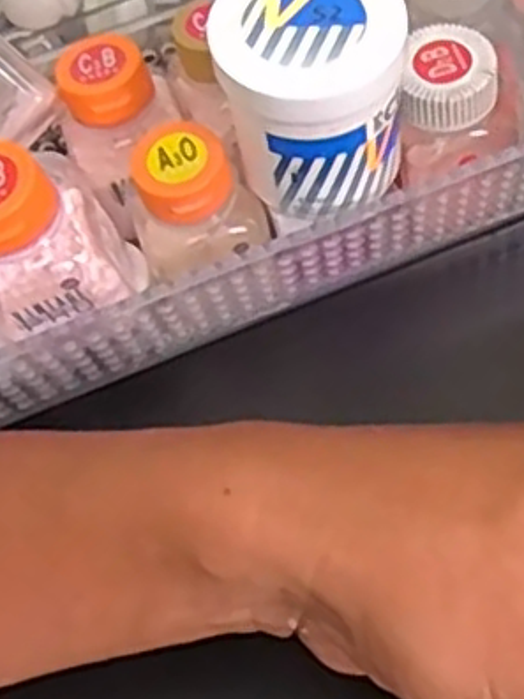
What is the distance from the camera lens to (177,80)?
36.2 centimetres

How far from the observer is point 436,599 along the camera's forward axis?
21.6 centimetres

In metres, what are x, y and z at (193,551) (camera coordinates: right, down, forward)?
(-0.015, 0.045, 0.241)

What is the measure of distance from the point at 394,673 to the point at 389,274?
17.1 cm

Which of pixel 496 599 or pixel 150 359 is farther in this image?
pixel 150 359

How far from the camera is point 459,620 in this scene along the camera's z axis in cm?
21.5

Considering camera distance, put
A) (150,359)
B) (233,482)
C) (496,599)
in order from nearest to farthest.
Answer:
(496,599), (233,482), (150,359)

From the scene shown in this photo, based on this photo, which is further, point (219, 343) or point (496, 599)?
point (219, 343)

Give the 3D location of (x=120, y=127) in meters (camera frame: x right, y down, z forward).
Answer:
(-0.049, -0.077, 0.345)

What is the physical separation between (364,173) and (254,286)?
0.182 ft

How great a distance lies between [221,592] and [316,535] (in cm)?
3.5

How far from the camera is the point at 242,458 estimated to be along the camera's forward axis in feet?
0.80

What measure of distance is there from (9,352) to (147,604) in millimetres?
92

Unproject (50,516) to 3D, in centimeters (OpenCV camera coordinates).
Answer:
(-5.0, 3.9, 25.5)

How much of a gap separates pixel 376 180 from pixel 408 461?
109 mm

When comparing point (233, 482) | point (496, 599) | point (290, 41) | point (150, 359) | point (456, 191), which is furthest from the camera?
point (150, 359)

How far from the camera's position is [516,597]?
0.21 meters

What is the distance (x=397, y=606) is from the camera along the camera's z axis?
0.22 m

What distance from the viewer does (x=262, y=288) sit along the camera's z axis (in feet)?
1.09

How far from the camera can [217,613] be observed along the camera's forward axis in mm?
256

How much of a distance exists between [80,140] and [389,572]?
0.20 meters

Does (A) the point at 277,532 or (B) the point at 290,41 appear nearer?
(A) the point at 277,532

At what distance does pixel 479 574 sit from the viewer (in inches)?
8.46
